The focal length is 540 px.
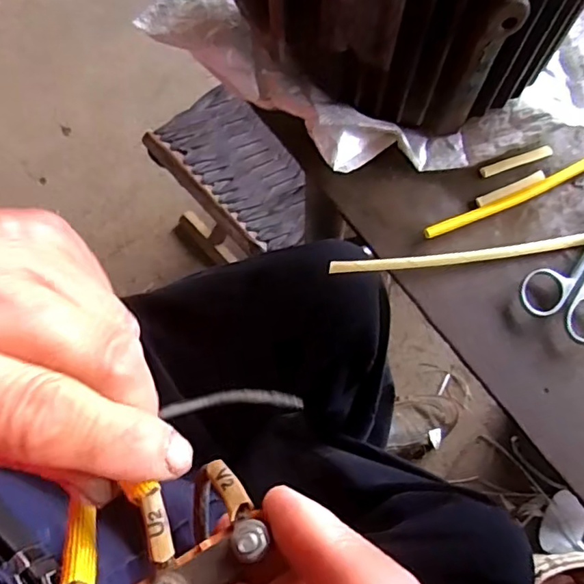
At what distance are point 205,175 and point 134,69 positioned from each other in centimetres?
54.2

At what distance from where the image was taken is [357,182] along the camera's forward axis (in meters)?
0.346

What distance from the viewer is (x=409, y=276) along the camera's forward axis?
32.7 cm

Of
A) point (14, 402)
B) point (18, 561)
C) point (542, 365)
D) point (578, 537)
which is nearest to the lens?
point (14, 402)

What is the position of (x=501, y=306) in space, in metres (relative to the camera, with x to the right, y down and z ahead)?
(0.126, 0.009, 0.326)

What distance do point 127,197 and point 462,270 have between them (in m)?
0.913

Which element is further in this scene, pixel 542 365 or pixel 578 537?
pixel 578 537

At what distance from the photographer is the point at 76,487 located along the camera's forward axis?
153 mm

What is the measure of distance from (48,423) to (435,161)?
286mm

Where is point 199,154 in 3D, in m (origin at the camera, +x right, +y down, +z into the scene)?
(-0.132, -0.196, 0.773)

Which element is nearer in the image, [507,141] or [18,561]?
[18,561]

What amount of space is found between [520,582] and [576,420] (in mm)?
207

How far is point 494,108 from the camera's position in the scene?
0.347 metres

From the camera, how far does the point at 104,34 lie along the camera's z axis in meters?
1.181

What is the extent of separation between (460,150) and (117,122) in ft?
3.223

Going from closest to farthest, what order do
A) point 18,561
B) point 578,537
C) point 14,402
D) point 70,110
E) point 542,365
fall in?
point 14,402
point 18,561
point 542,365
point 578,537
point 70,110

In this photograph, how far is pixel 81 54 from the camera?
118.7 cm

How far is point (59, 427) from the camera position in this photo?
13.5 cm

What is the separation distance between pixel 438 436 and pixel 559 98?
25.28 inches

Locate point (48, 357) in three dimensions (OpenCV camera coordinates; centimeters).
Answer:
(-6.3, 1.7, 14.2)

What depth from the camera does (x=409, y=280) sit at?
1.074 ft

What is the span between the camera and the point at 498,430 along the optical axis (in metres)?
0.931

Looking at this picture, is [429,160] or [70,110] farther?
[70,110]
